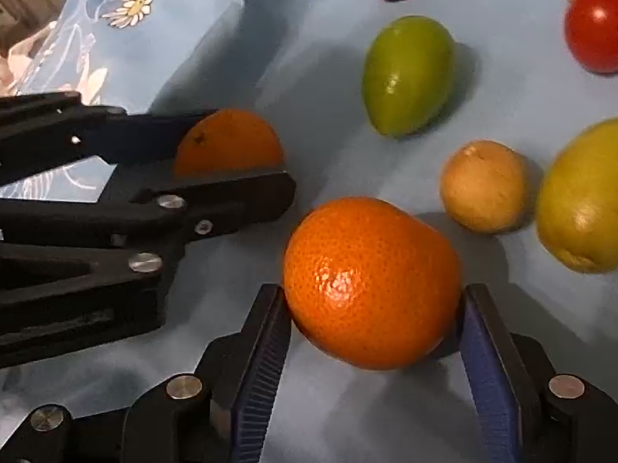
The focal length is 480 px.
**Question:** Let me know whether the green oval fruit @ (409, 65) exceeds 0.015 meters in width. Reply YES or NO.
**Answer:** YES

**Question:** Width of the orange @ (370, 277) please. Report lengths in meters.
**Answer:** approximately 0.044 meters

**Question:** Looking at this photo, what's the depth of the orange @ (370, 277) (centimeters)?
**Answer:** approximately 10.5 centimeters

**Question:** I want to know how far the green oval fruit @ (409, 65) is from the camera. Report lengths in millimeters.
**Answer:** approximately 157 millimeters

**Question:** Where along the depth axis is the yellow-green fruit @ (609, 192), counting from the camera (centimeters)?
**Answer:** approximately 10.5 centimeters

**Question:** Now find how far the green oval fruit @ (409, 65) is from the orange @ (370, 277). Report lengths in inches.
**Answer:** approximately 3.1 inches

